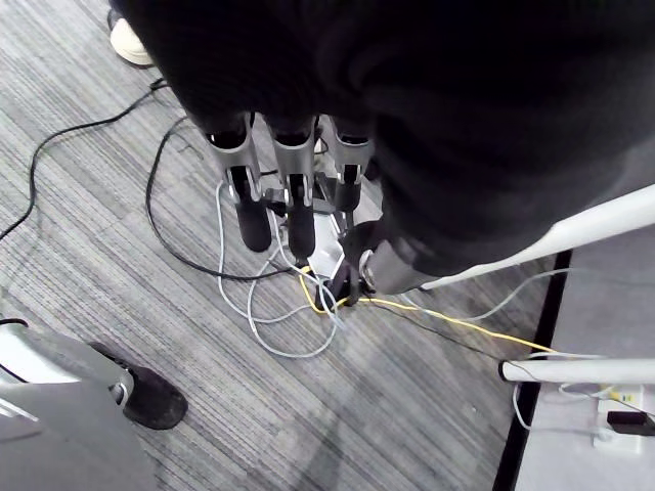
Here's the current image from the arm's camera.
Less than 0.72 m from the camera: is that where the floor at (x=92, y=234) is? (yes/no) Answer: Yes.
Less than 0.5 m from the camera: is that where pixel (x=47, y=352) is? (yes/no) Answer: Yes.
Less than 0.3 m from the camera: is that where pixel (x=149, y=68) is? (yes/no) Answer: No.
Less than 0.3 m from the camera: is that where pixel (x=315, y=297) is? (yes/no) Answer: No.
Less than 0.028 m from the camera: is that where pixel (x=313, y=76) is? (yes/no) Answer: No.
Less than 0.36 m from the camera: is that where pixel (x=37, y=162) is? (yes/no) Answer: No.
